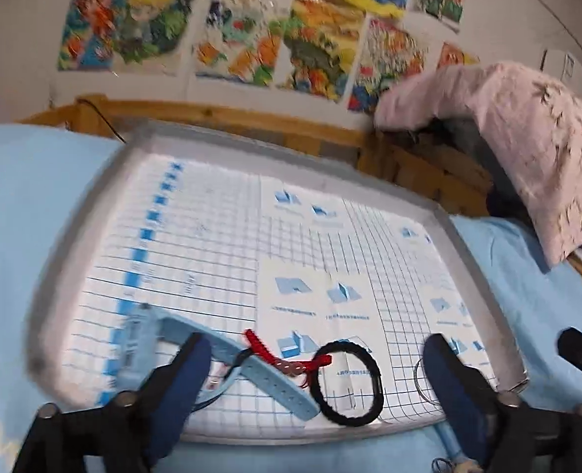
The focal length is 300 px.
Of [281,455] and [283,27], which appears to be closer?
[281,455]

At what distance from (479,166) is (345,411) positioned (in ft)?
2.302

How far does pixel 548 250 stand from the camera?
0.324m

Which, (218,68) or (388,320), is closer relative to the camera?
(388,320)

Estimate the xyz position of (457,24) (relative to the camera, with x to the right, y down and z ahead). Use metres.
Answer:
(0.632, -0.866, 0.859)

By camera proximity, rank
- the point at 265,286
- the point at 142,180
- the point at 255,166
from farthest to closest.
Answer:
the point at 255,166 → the point at 142,180 → the point at 265,286

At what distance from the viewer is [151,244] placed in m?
0.197

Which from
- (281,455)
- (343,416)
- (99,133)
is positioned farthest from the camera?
(99,133)

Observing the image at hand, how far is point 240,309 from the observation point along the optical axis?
0.616ft

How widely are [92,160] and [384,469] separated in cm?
31.6

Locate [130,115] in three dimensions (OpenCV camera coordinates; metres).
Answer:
(-0.540, -0.404, 0.854)

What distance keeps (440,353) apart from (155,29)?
1.111 m

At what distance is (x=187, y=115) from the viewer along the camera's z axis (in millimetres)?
900

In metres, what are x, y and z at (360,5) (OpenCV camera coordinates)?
(0.219, -0.813, 0.813)

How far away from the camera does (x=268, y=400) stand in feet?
0.505

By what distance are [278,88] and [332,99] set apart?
193 millimetres

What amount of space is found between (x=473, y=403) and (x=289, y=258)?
0.599 feet

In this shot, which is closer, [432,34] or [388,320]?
[388,320]

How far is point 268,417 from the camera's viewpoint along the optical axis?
0.477 ft

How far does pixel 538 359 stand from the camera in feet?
0.642

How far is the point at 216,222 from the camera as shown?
0.233 meters

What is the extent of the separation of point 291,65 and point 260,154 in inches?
30.95

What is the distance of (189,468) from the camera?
11.1 centimetres
